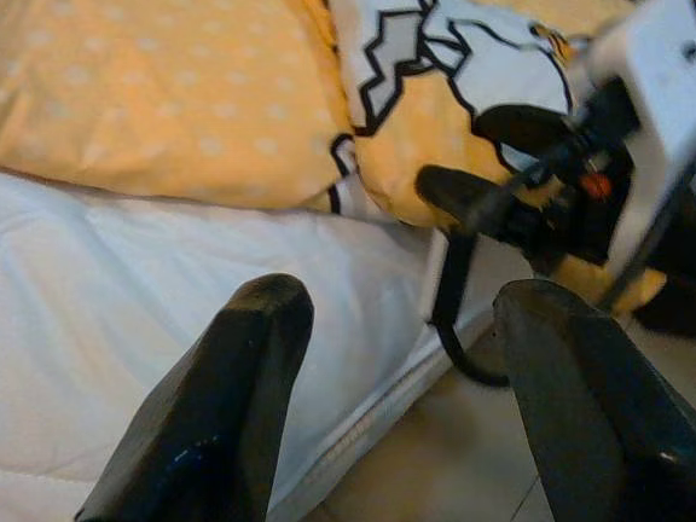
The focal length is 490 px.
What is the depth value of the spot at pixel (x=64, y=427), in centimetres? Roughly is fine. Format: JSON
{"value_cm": 19}

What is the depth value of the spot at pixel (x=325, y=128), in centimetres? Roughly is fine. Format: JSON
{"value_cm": 26}

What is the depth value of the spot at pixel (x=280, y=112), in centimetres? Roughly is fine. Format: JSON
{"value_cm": 26}

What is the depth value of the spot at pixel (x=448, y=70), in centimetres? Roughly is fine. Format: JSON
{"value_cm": 27}

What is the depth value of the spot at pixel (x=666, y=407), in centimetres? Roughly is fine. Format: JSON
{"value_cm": 6}

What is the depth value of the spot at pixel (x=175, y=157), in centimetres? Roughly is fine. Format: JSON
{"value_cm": 24}

